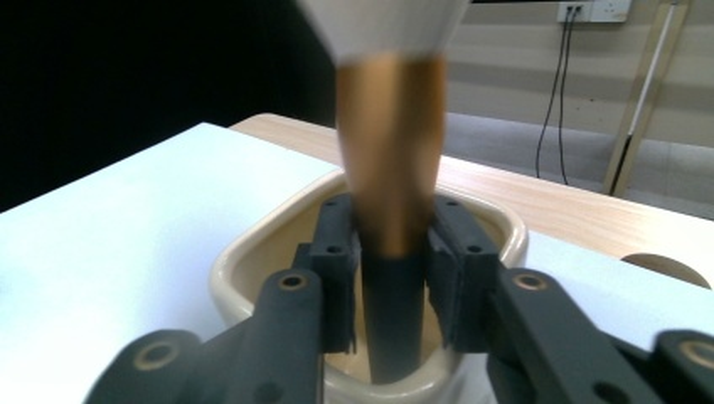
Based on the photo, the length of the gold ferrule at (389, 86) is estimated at five centimetres.
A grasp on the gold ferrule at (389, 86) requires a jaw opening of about two centimetres.
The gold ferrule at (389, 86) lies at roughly seven centimetres from the camera.
